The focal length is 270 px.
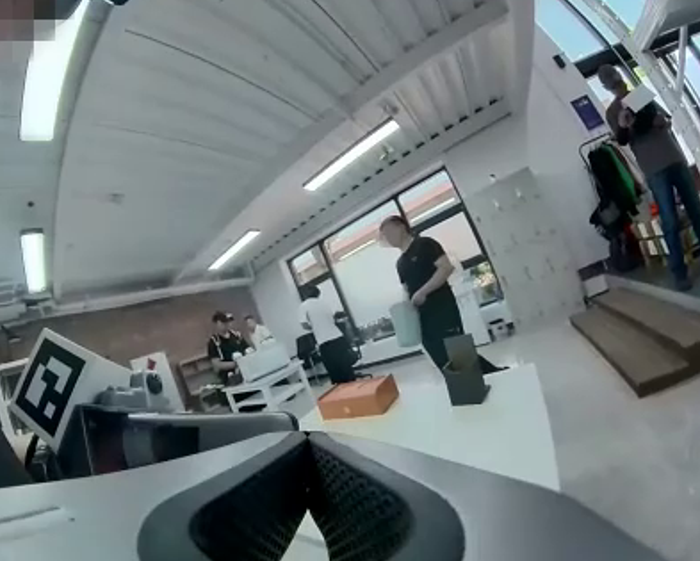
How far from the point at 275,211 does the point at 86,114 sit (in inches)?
111.48

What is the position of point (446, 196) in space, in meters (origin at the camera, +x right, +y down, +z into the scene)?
(1.484, -1.279, 4.030)

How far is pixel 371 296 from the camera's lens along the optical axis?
467.3 centimetres

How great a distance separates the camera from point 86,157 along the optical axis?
54.48 inches

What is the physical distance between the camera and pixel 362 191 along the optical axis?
4277mm

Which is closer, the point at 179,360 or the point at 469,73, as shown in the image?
the point at 469,73

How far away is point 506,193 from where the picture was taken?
3042 millimetres

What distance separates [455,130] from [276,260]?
3.783 m

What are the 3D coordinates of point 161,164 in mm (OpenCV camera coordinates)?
(-1627, -1061, 1943)

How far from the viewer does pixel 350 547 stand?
7.1 cm

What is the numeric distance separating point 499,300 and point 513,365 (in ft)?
4.764

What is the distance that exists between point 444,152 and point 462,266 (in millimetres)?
1676

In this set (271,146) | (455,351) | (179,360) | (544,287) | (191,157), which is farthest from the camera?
(179,360)

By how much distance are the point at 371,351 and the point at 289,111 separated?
3852 mm

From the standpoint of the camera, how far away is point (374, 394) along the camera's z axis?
76.2cm

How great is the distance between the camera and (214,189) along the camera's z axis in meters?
2.692

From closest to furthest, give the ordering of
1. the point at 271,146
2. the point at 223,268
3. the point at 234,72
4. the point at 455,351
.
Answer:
1. the point at 455,351
2. the point at 234,72
3. the point at 271,146
4. the point at 223,268

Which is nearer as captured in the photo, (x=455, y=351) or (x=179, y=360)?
(x=455, y=351)

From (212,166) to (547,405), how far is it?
3.398 metres

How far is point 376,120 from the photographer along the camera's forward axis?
2.810 m

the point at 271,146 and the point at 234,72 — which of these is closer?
the point at 234,72

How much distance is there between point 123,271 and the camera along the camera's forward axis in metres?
3.115

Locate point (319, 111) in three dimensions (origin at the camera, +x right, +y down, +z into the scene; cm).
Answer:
(-24.4, -158.8, 230.7)
